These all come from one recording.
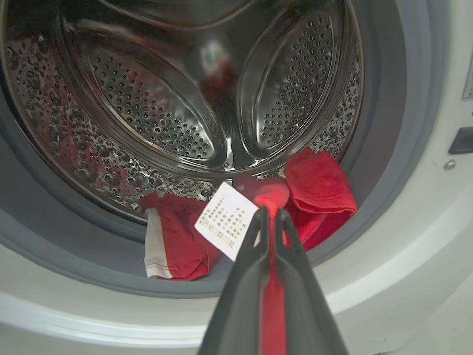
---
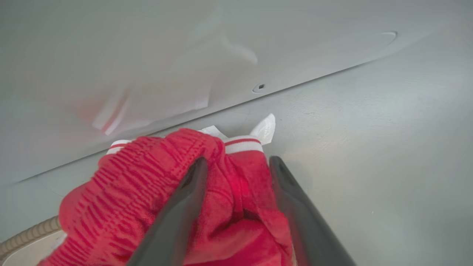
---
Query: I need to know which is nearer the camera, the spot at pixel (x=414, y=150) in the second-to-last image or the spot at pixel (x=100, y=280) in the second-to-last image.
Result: spot at pixel (x=414, y=150) in the second-to-last image
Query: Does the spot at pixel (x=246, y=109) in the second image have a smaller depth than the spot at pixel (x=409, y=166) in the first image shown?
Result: No
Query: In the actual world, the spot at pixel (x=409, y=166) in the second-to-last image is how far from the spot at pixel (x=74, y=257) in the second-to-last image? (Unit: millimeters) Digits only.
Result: 281
